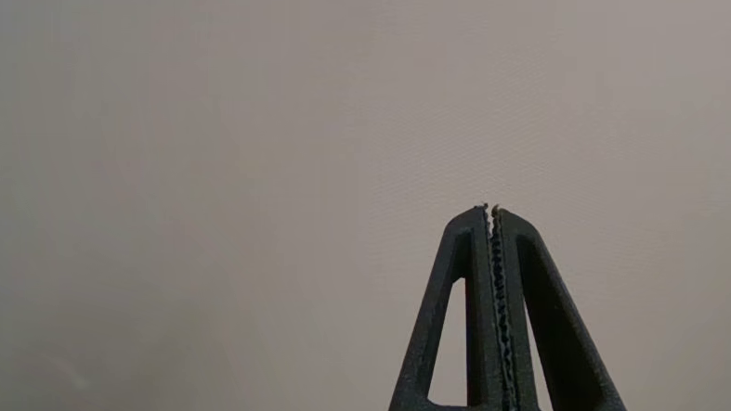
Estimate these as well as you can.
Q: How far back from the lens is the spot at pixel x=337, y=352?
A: 547 mm
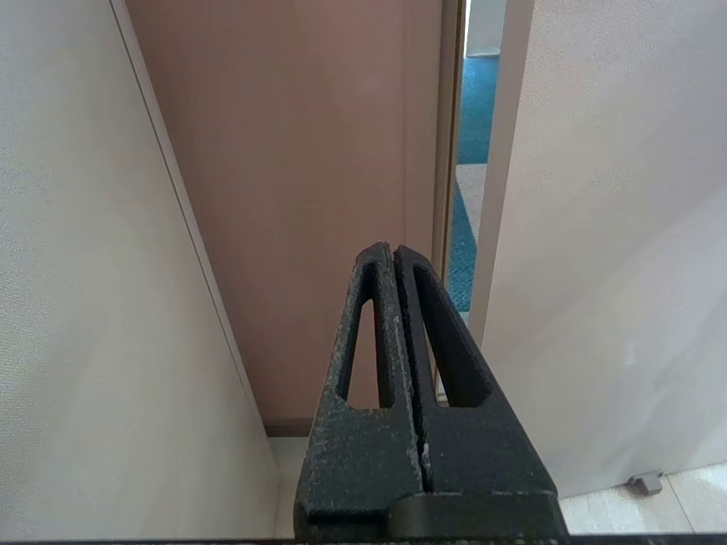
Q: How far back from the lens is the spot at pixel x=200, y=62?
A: 552 mm
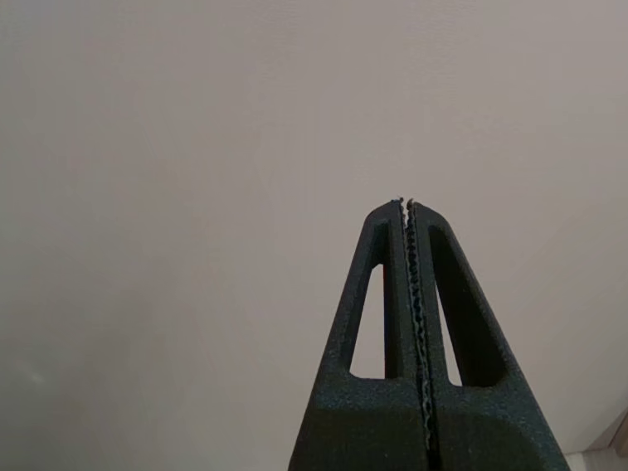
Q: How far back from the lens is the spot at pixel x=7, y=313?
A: 528 mm
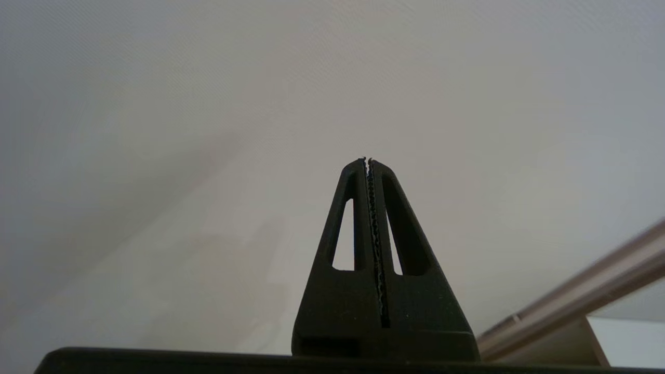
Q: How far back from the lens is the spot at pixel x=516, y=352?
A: 725 mm
